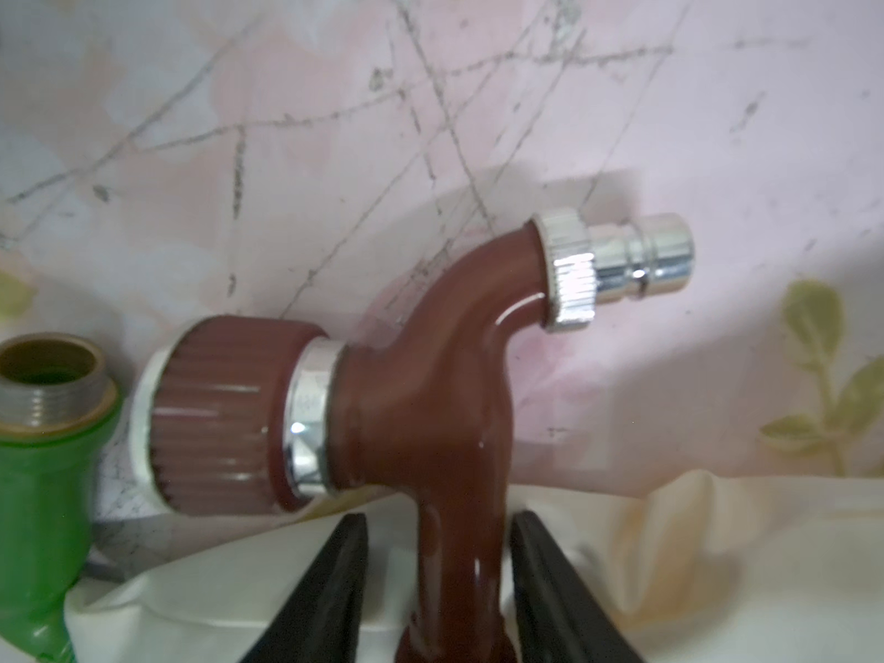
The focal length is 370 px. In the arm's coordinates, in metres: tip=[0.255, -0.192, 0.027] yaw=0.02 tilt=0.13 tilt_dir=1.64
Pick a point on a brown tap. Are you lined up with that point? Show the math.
Brown tap: at (275, 415)
Going straight down, the gripper lands at: (440, 532)
Error right in the picture ~ -0.031 m
Error up in the picture ~ 0.041 m
Picture right, in the arm's axes = (cos(yaw), sin(yaw)) = (cos(0.02), sin(0.02)) = (1.000, 0.020)
Picture up, in the arm's axes = (-sin(yaw), cos(yaw)) = (-0.020, 1.000)
Move = error right * picture right + error up * picture up = -0.031 * (1.000, 0.020) + 0.041 * (-0.020, 1.000) = (-0.032, 0.040) m
Goal = tip + move = (0.255, -0.192) + (-0.032, 0.040) = (0.223, -0.152) m
Length of the move = sqrt((-0.032)**2 + 0.040**2) = 0.051 m
Lined up (within 0.02 m)? 0.051 >= 0.02, so no
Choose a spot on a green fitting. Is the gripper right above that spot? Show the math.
Green fitting: at (2, 535)
Going straight down, the gripper lands at: (440, 532)
Error right in the picture ~ -0.110 m
Error up in the picture ~ 0.001 m
Picture right, in the arm's axes = (cos(yaw), sin(yaw)) = (cos(0.02), sin(0.02)) = (1.000, 0.020)
Picture up, in the arm's axes = (-sin(yaw), cos(yaw)) = (-0.020, 1.000)
Move = error right * picture right + error up * picture up = -0.110 * (1.000, 0.020) + 0.001 * (-0.020, 1.000) = (-0.110, -0.001) m
Goal = tip + move = (0.255, -0.192) + (-0.110, -0.001) = (0.145, -0.193) m
Length of the move = sqrt((-0.110)**2 + (-0.001)**2) = 0.110 m
Lined up (within 0.02 m)? 0.110 >= 0.02, so no
